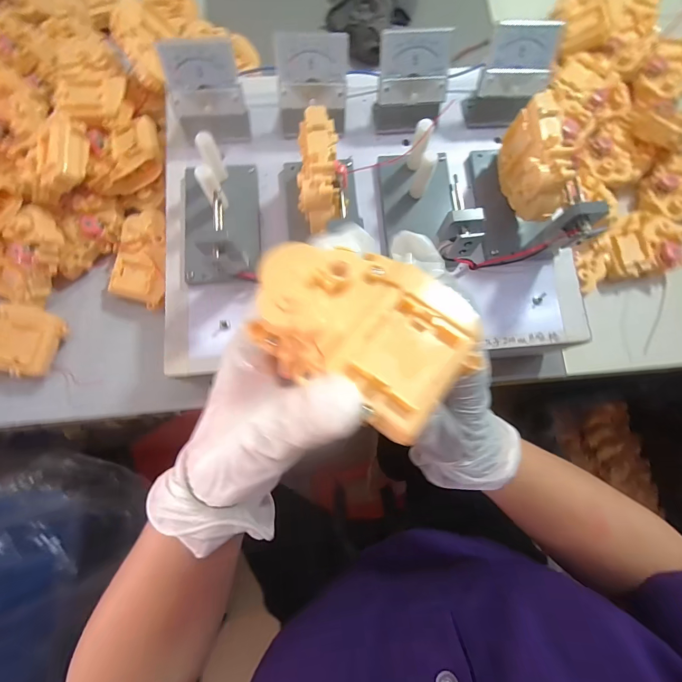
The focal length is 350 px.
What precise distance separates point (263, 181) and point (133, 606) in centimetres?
34.6

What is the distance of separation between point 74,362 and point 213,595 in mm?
287

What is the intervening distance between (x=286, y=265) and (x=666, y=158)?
52.3cm

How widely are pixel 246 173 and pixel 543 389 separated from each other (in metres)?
0.864

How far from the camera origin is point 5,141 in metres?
0.354

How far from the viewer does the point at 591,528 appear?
9.27 inches

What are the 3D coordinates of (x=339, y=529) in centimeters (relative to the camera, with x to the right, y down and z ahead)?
(-0.2, 27.5, 50.8)

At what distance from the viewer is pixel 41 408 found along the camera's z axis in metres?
0.366

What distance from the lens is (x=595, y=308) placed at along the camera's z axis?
1.365 ft

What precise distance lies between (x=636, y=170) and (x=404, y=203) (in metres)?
0.303

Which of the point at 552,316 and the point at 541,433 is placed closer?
the point at 552,316

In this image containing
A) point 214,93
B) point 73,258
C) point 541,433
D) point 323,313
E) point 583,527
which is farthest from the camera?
point 541,433

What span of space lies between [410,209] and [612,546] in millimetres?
308

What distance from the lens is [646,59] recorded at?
44.4 cm

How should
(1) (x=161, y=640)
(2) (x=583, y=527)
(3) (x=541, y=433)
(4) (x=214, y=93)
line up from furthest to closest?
(3) (x=541, y=433) > (4) (x=214, y=93) > (2) (x=583, y=527) > (1) (x=161, y=640)

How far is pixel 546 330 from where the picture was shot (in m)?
0.329

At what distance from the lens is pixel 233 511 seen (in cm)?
17.6

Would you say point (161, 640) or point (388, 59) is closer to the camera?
point (161, 640)

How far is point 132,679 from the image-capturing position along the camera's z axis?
0.656 feet

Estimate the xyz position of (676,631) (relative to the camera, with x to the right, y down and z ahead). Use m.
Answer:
(0.189, 0.164, 0.197)

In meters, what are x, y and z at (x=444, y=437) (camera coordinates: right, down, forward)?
(0.059, 0.055, 0.198)

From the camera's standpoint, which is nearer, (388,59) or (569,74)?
(388,59)

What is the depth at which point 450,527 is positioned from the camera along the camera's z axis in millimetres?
408
